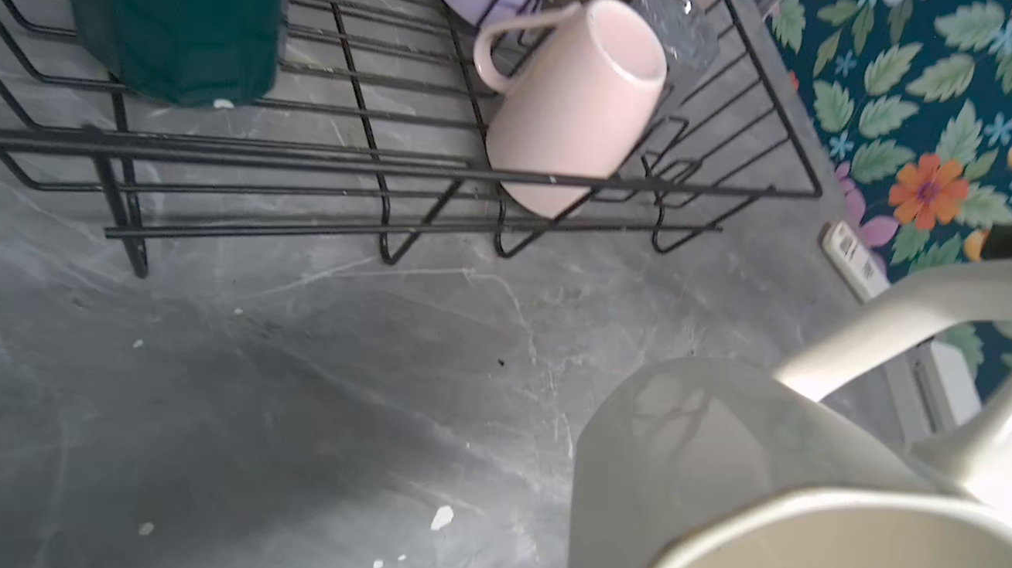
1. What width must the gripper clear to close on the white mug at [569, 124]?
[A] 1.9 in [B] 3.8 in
[B]
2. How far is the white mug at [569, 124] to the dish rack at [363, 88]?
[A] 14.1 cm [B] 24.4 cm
[A]
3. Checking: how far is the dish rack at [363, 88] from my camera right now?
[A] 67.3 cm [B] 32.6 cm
[B]
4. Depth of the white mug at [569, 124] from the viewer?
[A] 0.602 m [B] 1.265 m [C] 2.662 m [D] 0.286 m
[D]
